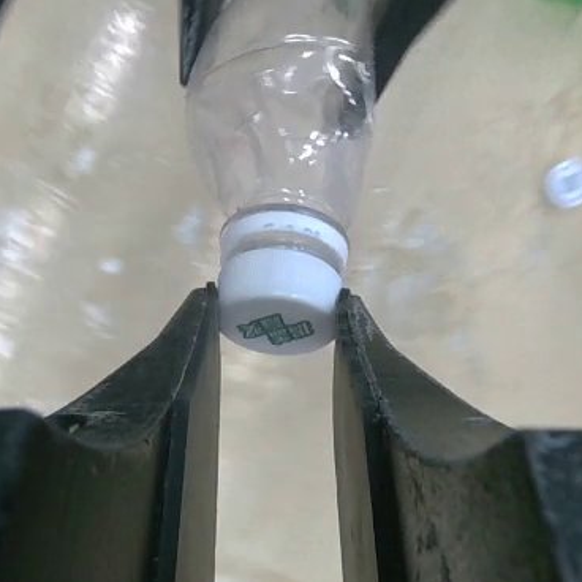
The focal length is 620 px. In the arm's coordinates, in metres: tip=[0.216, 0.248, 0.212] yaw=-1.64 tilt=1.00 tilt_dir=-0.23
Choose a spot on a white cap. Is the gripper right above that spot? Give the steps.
White cap: pixel (277, 291)
Spot straight below the gripper: (194, 302)
Offset right in the picture: about -0.004 m
Offset up in the picture: about 0.004 m
Picture right, in the arm's axes = (cos(yaw), sin(yaw)) = (cos(-1.64), sin(-1.64)) = (-0.069, -0.998)
Picture up, in the arm's axes = (-sin(yaw), cos(yaw)) = (0.998, -0.069)
Move = offset right * picture right + offset up * picture up = -0.004 * (-0.069, -0.998) + 0.004 * (0.998, -0.069) = (0.004, 0.004) m
Target = tip + move = (0.216, 0.248) + (0.004, 0.004) = (0.220, 0.252) m
Length of the move = sqrt(0.004^2 + 0.004^2) = 0.006 m
Lined up (within 0.02 m)? 0.006 < 0.02, so yes
